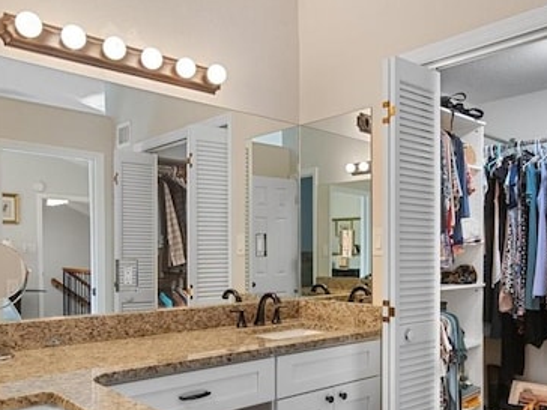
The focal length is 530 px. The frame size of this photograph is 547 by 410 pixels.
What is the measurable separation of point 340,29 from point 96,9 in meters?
1.19

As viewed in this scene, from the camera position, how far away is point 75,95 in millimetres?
2151

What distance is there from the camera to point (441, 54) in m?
2.28

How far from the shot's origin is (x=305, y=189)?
286 centimetres

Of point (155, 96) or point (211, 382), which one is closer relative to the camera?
point (211, 382)

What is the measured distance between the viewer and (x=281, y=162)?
9.37ft

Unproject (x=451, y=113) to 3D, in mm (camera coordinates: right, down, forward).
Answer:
(1025, -522, 3015)

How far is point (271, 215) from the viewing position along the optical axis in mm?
2794

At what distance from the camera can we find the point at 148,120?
2.34 metres

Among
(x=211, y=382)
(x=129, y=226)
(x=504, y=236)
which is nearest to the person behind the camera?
(x=211, y=382)

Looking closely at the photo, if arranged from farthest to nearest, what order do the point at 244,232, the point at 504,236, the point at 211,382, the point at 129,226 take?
the point at 504,236 → the point at 244,232 → the point at 129,226 → the point at 211,382

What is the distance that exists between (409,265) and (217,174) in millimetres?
1045

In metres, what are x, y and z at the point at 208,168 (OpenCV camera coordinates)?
(-0.31, -0.17, 2.59)

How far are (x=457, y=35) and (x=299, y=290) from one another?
1.45 m

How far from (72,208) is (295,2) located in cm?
169

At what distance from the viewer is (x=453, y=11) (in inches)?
89.4

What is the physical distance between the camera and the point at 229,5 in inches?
105

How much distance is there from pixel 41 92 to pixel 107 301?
2.75 feet

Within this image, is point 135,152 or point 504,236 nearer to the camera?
point 135,152

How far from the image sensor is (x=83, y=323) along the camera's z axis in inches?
81.6

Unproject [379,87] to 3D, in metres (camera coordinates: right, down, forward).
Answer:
(0.52, -0.56, 2.57)

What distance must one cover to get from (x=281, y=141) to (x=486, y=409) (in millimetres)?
2325

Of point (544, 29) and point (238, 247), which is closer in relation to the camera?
point (544, 29)
